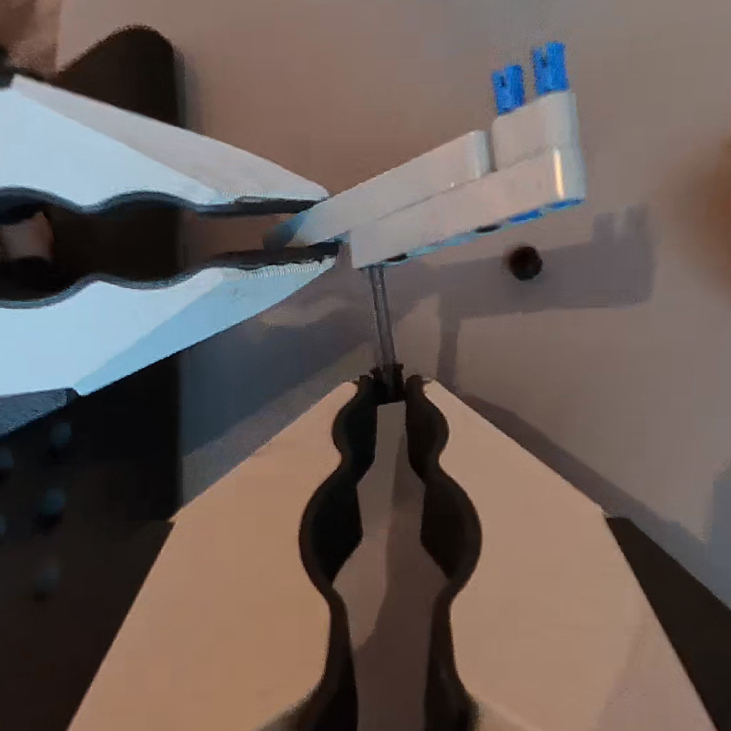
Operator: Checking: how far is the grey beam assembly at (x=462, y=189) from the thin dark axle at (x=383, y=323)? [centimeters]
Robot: roughly 3.8 centimeters
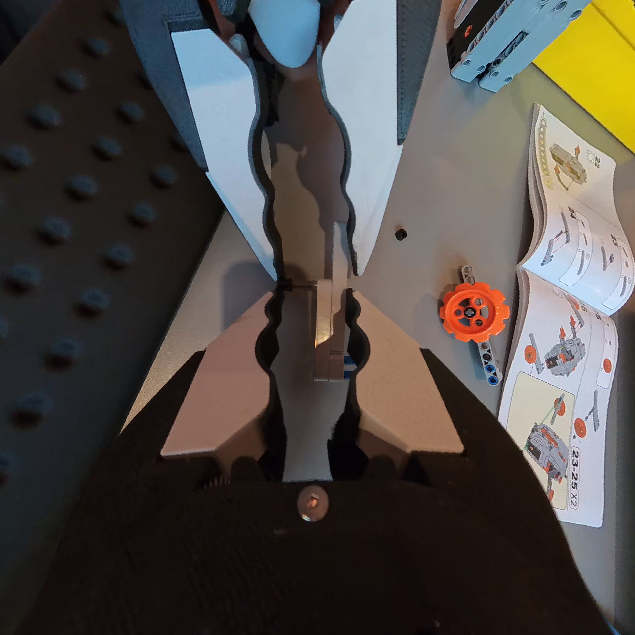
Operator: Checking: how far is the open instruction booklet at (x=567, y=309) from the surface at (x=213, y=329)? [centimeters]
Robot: roughly 27.8 centimeters
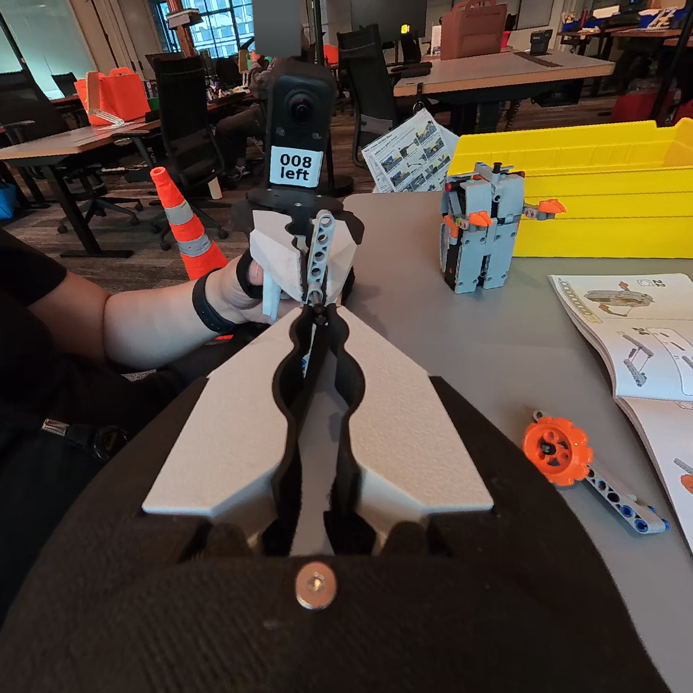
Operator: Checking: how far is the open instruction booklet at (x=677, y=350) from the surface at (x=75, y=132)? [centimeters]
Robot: roughly 328.7 centimeters
